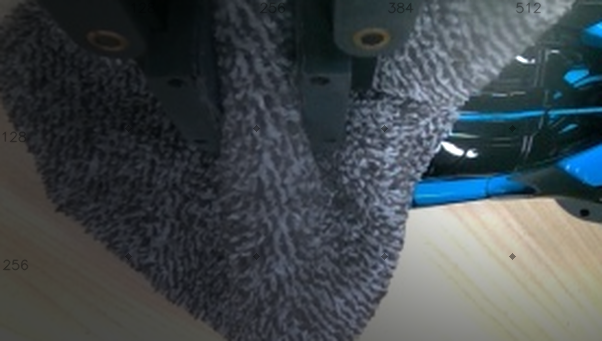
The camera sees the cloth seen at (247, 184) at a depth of 0.086 m.
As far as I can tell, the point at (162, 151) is 0.103 m from the camera.
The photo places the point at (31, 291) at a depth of 0.153 m.
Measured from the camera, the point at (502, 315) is 0.199 m away.
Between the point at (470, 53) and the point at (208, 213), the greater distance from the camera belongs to the point at (208, 213).
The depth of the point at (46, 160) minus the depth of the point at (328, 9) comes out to 0.032 m.
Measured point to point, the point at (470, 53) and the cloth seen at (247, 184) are 0.045 m apart.
